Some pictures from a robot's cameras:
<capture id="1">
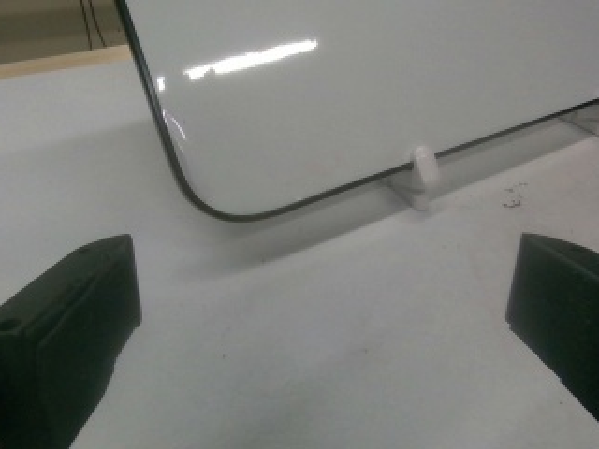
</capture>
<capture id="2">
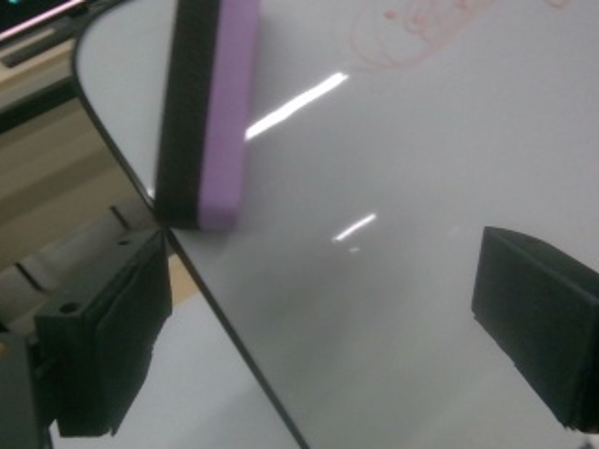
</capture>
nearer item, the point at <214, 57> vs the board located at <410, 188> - The point at <214, 57>.
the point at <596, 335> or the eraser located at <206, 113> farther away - The eraser located at <206, 113>.
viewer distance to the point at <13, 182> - 117.2 cm.
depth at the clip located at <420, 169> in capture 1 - 21.4 cm.
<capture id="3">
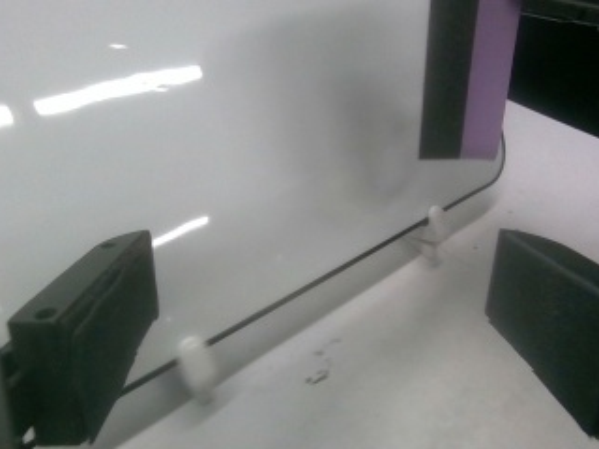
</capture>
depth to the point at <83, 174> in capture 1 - 24.1 cm.
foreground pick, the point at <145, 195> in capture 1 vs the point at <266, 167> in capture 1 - The point at <266, 167> in capture 1.
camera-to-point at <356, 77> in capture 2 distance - 19.9 cm.
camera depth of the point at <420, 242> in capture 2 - 19.8 cm.
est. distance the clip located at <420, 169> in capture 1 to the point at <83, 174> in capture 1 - 19.7 cm.
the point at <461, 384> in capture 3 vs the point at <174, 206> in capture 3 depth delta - 4.1 cm.
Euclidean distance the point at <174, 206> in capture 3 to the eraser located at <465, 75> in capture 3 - 12.0 cm.
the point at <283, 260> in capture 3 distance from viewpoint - 19.4 cm.
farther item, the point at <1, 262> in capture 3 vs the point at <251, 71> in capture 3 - The point at <251, 71> in capture 3.
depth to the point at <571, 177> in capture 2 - 22.0 cm.
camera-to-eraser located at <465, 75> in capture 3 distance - 14.5 cm.
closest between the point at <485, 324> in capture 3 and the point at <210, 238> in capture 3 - The point at <210, 238> in capture 3.
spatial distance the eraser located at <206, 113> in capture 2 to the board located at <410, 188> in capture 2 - 10.8 cm.
